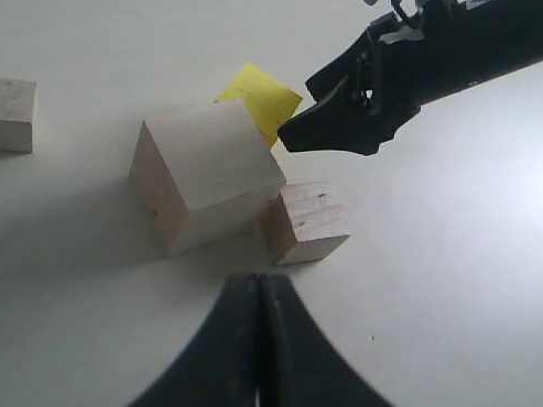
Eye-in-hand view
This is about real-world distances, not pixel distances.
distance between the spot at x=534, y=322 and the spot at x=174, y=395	51.1 centimetres.
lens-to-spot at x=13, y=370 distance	34.3 centimetres.
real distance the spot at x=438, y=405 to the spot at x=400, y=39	28.0 centimetres.
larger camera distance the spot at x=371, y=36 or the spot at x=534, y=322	The spot at x=534, y=322.
